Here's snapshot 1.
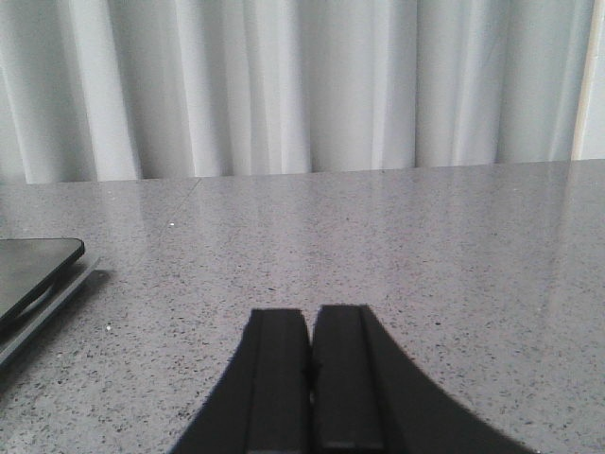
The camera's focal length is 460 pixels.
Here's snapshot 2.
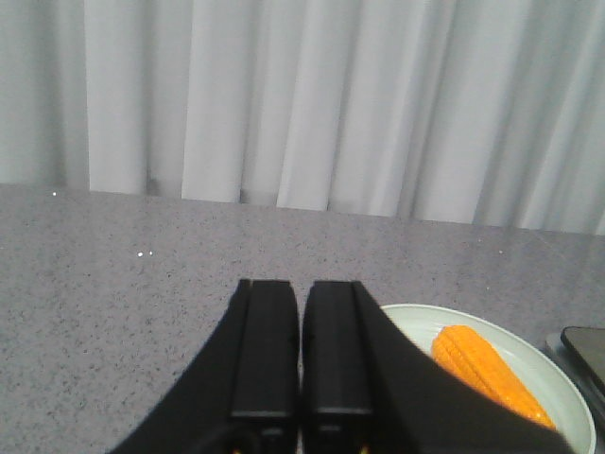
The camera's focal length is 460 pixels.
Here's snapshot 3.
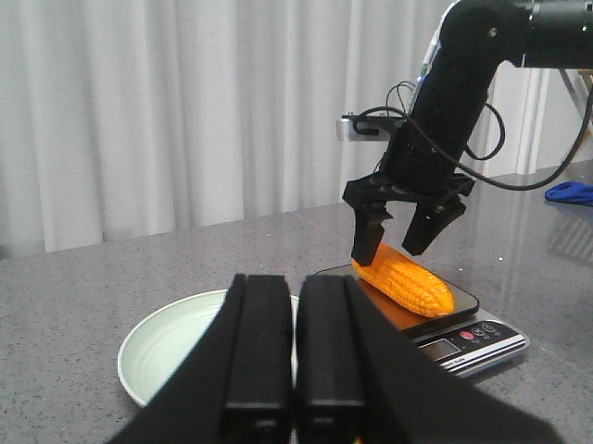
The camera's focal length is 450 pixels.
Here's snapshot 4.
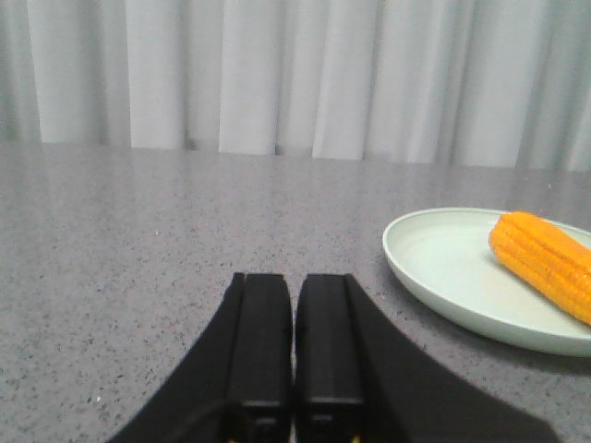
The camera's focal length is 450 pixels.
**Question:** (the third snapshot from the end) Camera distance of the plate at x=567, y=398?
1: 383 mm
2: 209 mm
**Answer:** 1: 383 mm

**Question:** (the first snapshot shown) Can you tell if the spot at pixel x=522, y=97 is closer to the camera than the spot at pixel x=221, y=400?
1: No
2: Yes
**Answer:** 1: No

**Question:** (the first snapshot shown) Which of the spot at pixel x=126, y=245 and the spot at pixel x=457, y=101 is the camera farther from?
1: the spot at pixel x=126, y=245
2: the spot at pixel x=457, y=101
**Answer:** 2: the spot at pixel x=457, y=101

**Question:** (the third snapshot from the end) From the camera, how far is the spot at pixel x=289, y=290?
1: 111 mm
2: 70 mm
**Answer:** 1: 111 mm

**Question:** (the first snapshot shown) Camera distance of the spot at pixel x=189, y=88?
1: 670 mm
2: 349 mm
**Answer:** 1: 670 mm

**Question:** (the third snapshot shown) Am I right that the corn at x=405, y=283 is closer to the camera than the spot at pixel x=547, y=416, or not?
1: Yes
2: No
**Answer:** 2: No

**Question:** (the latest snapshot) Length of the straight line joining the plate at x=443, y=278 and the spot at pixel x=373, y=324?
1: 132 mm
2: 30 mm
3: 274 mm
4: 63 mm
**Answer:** 3: 274 mm

